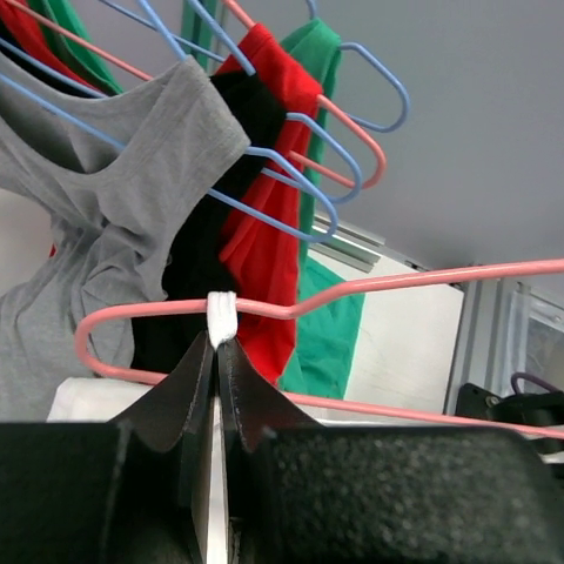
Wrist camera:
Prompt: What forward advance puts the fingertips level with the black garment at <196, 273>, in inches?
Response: 7.5

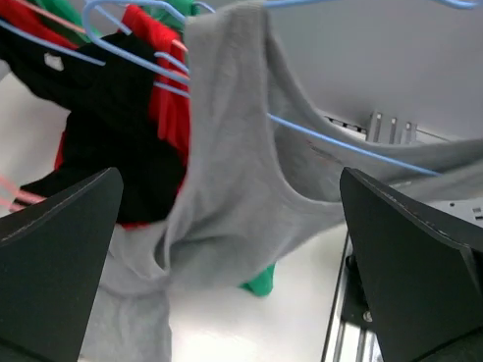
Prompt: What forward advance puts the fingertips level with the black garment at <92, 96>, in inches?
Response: 9.2

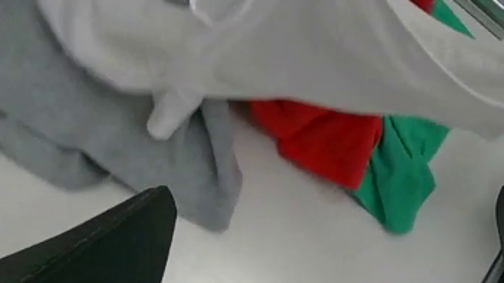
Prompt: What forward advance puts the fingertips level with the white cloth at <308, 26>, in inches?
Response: 6.9

